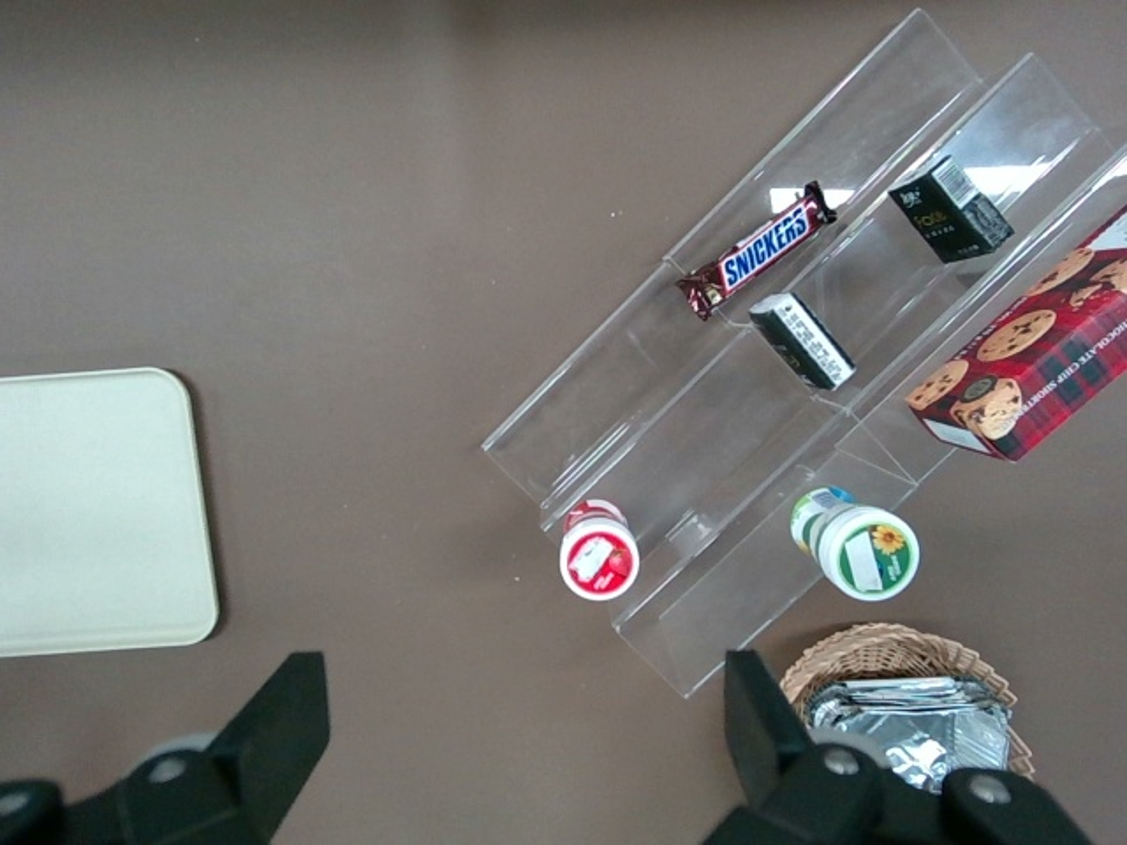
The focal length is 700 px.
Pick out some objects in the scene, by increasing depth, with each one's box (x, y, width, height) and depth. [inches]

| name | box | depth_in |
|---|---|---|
| white tub green label | [838, 525, 79, 68] | 15.0 |
| white tub red label | [565, 532, 71, 67] | 17.1 |
| chocolate bar | [750, 294, 106, 95] | 18.0 |
| small black box | [889, 157, 125, 105] | 18.0 |
| chocolate bar | [676, 181, 160, 139] | 20.6 |
| wicker basket | [780, 623, 255, 157] | 24.4 |
| clear plastic tray | [484, 14, 627, 681] | 24.4 |

